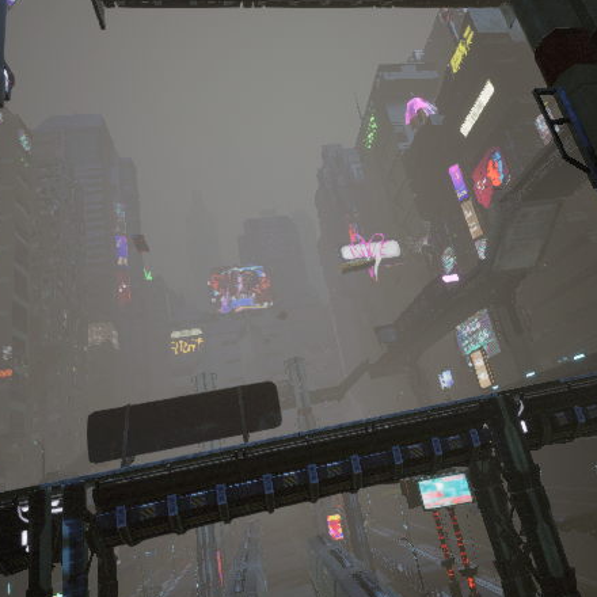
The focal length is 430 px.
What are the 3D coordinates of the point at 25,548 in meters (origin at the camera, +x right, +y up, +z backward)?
(-7.19, -6.68, -11.88)

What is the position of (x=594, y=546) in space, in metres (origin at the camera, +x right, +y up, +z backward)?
(19.79, -16.52, -27.08)

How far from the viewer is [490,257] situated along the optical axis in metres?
36.6

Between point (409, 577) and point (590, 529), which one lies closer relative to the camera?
point (590, 529)

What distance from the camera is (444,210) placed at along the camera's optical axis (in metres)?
64.5

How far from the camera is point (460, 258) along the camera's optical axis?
62.2 m

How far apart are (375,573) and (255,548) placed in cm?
1292

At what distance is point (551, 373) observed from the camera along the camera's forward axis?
3025 cm

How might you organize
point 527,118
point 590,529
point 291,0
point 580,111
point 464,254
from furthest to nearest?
point 464,254 → point 527,118 → point 590,529 → point 291,0 → point 580,111

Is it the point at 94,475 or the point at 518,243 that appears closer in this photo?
the point at 94,475

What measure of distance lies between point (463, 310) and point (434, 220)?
2698cm

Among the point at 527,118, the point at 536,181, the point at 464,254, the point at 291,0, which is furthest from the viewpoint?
the point at 464,254

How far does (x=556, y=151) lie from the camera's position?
27.3m

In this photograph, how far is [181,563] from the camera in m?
67.6

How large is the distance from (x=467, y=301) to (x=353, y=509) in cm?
2305

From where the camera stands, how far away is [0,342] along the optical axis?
71.3 m

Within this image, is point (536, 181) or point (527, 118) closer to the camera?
point (536, 181)

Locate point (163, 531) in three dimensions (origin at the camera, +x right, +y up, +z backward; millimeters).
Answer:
(-3782, -6669, -12492)

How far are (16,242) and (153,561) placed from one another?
58918mm

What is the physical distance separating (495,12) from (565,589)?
60.0m

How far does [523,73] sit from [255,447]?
171 feet

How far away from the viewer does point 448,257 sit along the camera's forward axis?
59.8 m

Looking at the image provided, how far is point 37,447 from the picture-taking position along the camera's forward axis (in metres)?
82.6
